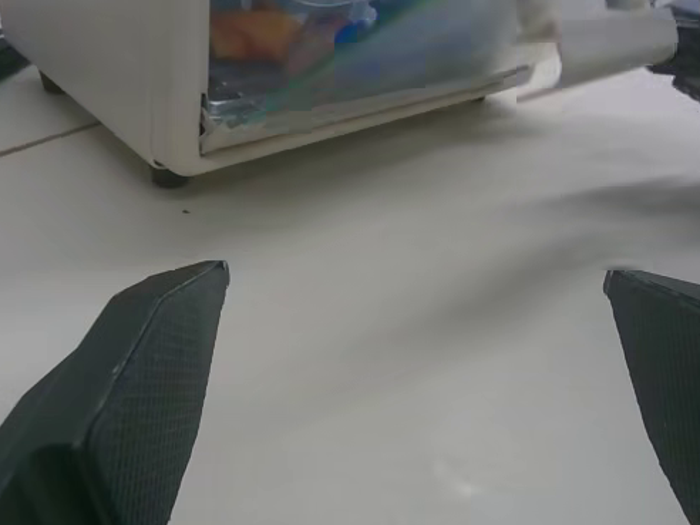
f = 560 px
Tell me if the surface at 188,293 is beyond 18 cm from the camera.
Nope
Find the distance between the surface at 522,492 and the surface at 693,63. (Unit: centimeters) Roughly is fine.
About 28 cm
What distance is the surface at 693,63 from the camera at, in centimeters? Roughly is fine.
About 31 cm
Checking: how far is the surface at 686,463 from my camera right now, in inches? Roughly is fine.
About 3 in
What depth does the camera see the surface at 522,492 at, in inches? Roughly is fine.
About 6 in
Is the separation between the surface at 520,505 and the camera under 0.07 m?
Nope
